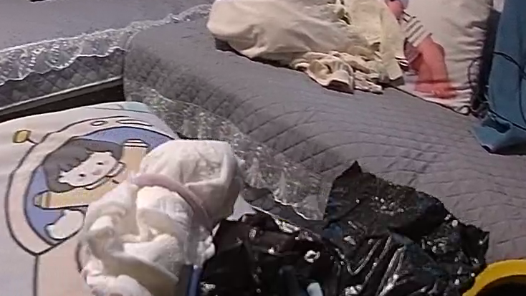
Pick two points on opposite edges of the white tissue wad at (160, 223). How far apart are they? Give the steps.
True size ≈ 6.5 cm
Endpoints: (88, 291), (235, 154)
Apparent size = √((235 − 88)² + (291 − 154)²) = 201 px
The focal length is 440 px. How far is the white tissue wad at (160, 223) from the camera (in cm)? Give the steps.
Distance = focal length × true size ÷ apparent size = 440 × 6.5 ÷ 201 = 14.2 cm
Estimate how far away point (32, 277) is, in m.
0.342
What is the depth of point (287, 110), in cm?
94.4
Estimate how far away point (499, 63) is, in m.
0.985
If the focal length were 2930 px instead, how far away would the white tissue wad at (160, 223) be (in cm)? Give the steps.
Distance = focal length × true size ÷ apparent size = 2930 × 6.5 ÷ 201 = 94.8 cm
